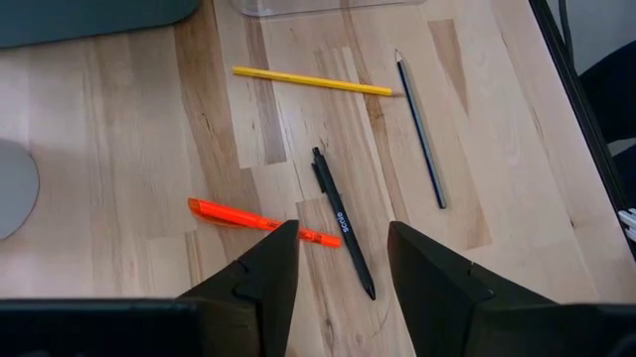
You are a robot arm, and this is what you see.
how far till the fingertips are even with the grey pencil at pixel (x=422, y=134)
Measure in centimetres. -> 22.5 cm.
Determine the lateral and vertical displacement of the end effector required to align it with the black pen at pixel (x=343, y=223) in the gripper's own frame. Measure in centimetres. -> Right 1.0 cm, down 7.9 cm.
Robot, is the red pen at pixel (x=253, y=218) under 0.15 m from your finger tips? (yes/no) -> No.
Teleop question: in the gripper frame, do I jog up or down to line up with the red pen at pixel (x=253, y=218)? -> Down.
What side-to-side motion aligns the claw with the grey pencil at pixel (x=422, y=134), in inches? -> Right 3.6 in.
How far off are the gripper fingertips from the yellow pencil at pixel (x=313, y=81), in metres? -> 0.244 m.
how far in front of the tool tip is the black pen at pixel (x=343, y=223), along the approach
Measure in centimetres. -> 16.3 cm.
